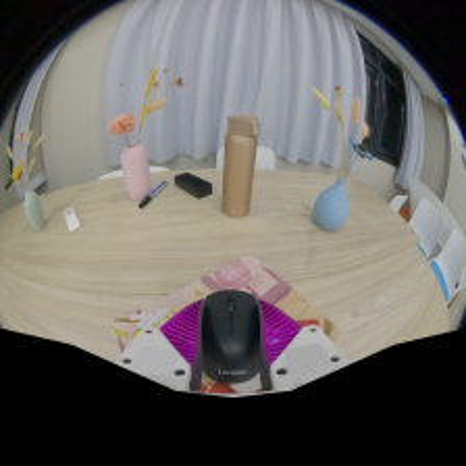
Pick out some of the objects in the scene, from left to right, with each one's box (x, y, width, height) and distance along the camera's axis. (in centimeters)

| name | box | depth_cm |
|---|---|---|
| dried flower | [108, 114, 27, 21] | 27.7 |
| colorful floral mouse pad | [112, 256, 225, 137] | 27.9 |
| pink vase | [121, 146, 29, 56] | 36.0 |
| white chair | [216, 146, 61, 25] | 100.1 |
| brown thermos bottle | [223, 114, 37, 104] | 29.2 |
| dried flower | [312, 87, 17, 23] | 22.7 |
| blue vase | [314, 179, 36, 52] | 34.8 |

